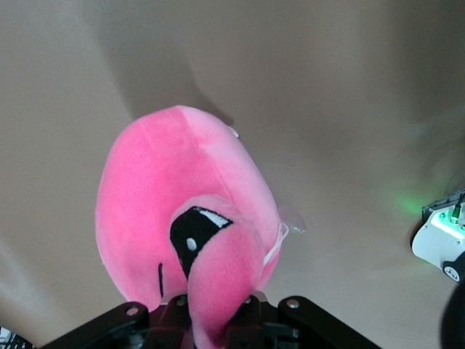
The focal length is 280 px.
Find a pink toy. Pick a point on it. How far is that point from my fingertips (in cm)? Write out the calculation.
Where the fingertips would meet: at (215, 278), depth ≈ 16.4 cm
Pink toy: at (187, 219), depth ≈ 15.9 cm
Forward = object depth - fingertip depth = 15.9 - 16.4 = -0.5 cm
Right of the fingertips ≈ -1.5 cm
Down from the fingertips ≈ -3.5 cm
Total distance = sqrt(forward^2 + right^2 + down^2) = sqrt((-0.5)^2 + (-1.5)^2 + (-3.5)^2) = 3.8 cm
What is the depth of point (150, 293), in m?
0.19
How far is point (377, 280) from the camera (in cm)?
78.7
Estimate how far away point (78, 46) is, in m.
0.41
